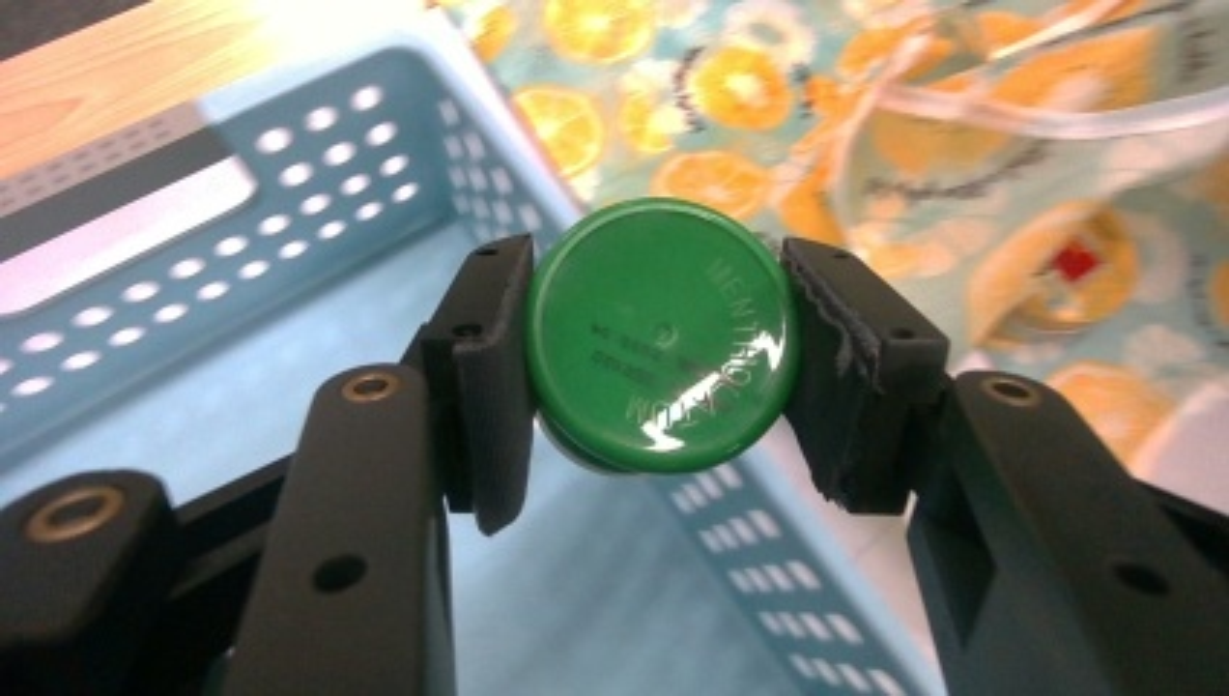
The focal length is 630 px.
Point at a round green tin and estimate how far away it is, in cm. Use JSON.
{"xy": [659, 337], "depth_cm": 8.1}
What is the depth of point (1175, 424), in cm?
24.9
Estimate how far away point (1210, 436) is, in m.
0.250
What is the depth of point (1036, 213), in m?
0.175
